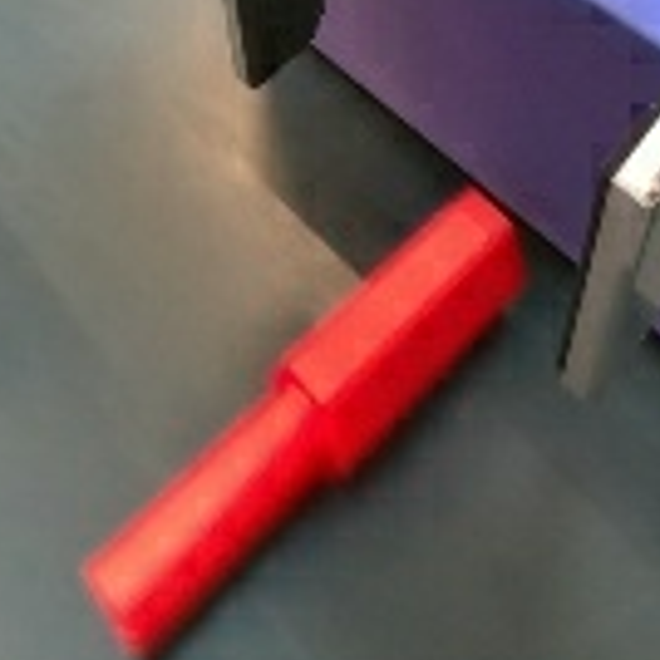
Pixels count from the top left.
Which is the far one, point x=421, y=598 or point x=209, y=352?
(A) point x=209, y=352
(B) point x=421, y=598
(A) point x=209, y=352
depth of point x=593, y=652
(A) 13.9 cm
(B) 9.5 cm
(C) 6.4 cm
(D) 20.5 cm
(A) 13.9 cm
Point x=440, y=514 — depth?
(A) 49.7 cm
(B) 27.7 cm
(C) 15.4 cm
(C) 15.4 cm
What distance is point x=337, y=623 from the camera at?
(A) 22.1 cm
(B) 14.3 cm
(B) 14.3 cm
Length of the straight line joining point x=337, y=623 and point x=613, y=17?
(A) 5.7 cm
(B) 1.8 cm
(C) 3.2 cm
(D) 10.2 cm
(D) 10.2 cm
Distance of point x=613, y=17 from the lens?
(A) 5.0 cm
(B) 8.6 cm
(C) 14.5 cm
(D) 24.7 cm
(C) 14.5 cm
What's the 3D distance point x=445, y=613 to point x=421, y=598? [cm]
0.5 cm.
